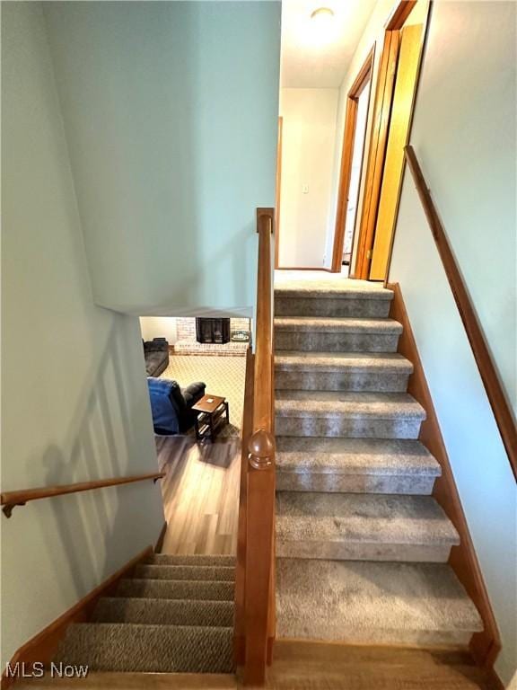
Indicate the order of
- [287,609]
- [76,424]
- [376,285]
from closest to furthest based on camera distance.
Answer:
[287,609] → [76,424] → [376,285]

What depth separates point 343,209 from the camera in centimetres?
370

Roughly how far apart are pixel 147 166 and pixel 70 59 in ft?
1.65

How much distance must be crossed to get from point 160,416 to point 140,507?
1933 mm

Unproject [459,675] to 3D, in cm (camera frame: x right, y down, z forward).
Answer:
(80, 132, 115)

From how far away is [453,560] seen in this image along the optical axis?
4.47 feet

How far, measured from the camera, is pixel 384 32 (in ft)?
7.30

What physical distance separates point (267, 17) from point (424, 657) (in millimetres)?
2835

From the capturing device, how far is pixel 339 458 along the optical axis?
1531 millimetres

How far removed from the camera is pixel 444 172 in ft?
5.15

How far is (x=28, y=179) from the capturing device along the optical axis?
45.0 inches

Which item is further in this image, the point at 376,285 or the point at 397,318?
the point at 376,285

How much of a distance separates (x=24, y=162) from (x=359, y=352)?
202 centimetres

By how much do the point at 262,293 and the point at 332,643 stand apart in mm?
1467

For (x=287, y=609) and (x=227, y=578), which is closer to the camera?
(x=287, y=609)

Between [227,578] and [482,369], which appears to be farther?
[227,578]

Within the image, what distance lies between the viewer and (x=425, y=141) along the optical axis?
1.74 metres

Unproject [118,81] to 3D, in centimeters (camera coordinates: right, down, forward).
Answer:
(-66, -124, 135)

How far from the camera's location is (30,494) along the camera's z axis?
1.06 metres

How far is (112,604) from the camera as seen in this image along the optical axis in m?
1.62

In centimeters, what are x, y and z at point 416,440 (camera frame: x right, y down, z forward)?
(93, 56, 169)

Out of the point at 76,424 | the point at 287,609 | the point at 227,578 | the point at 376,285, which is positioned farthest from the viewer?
the point at 376,285

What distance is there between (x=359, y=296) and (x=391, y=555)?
1.59 meters
